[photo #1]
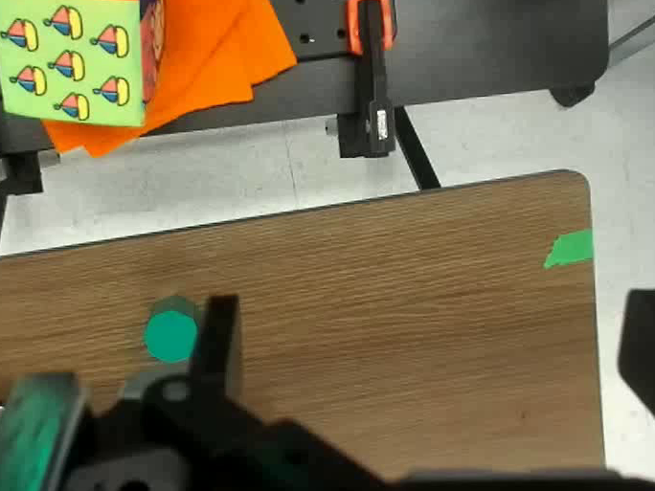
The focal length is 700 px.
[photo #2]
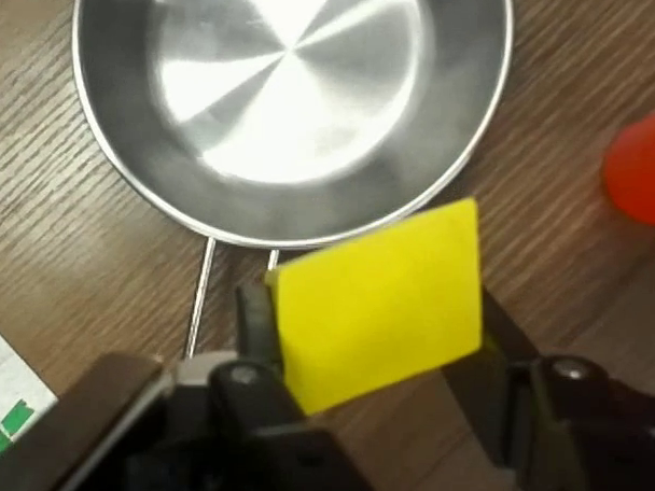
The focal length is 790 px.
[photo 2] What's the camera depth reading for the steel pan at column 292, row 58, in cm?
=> 27.1 cm.
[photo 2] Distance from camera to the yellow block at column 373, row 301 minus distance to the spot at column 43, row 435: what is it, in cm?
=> 4.4 cm.
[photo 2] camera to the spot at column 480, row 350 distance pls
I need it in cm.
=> 15.7 cm.
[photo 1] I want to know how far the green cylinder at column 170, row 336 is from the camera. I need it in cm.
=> 49.6 cm.
